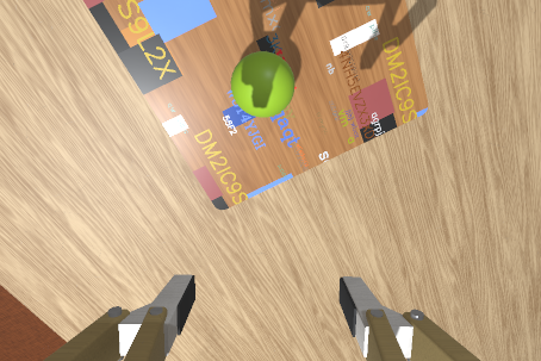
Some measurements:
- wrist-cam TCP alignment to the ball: 0.005 metres left, 0.109 metres up
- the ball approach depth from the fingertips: 0.125 metres
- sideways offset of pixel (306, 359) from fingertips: 0.058 metres right
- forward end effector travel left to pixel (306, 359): 0.306 metres
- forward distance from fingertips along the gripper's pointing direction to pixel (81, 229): 0.194 metres
